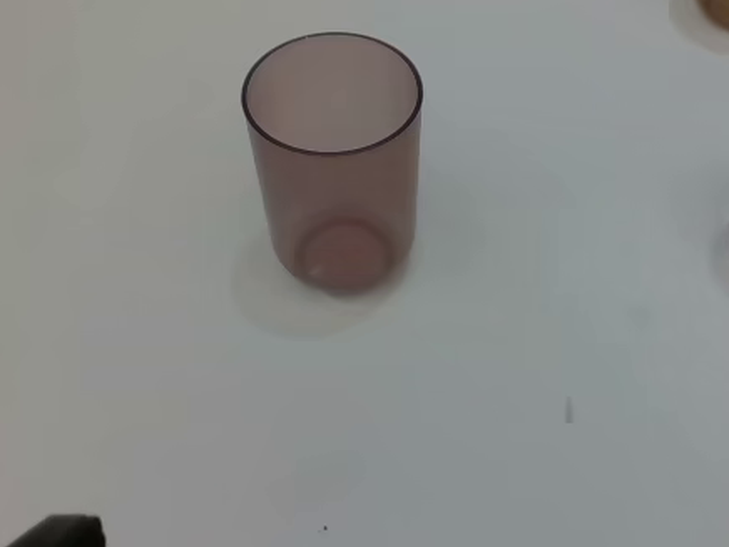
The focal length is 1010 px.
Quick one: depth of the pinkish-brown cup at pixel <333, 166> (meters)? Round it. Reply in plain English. Measured from the camera, the pinkish-brown cup at pixel <333, 166> is 0.39 meters away.
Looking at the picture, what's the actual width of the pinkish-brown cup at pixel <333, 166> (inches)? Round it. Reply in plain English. The pinkish-brown cup at pixel <333, 166> measures 3 inches across.
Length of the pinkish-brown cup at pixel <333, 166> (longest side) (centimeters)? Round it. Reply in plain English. Measured along its longest side, the pinkish-brown cup at pixel <333, 166> is about 12 centimeters.
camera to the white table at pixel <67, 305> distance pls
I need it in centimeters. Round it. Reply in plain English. The white table at pixel <67, 305> lies at roughly 46 centimeters from the camera.
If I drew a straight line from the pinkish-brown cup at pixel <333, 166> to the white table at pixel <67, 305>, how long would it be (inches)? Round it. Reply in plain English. distance from the pinkish-brown cup at pixel <333, 166> to the white table at pixel <67, 305> is roughly 6 inches
